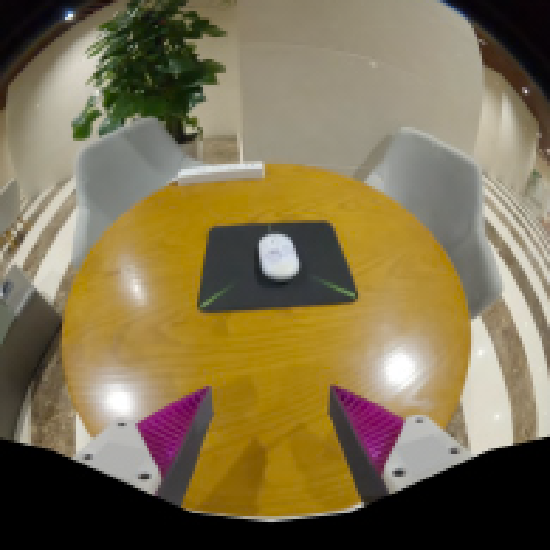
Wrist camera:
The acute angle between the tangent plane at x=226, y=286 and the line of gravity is 89 degrees.
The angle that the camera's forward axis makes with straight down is 41 degrees.
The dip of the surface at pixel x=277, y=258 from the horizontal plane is 6 degrees.
